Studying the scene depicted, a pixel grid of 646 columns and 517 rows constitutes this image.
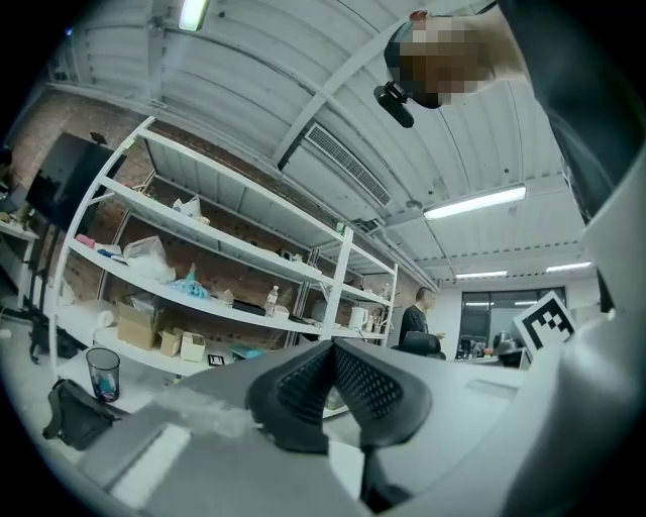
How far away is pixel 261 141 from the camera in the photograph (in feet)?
4.851

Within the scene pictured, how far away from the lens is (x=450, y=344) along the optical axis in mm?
3056

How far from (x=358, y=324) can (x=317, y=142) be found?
1.812 metres

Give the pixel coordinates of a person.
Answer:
(415, 320)

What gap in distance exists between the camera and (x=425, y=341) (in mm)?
1021

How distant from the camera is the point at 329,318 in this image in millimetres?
1172

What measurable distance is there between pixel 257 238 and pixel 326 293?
87.2cm

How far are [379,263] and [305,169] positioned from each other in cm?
129.4

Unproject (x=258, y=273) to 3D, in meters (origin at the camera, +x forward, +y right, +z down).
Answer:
(1.435, -0.673, 0.129)

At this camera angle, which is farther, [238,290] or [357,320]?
[357,320]

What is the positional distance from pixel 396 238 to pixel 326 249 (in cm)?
169.5

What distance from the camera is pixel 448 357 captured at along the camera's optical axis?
2.932 m

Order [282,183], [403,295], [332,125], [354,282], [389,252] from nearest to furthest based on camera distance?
[332,125] → [282,183] → [354,282] → [389,252] → [403,295]

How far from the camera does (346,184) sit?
61.34 inches

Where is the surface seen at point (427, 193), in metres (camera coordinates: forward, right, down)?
(1.635, 1.277, -0.849)

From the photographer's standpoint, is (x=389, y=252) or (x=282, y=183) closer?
(x=282, y=183)

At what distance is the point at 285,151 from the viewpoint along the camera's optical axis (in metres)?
1.419

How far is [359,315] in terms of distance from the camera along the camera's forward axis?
1.523 m
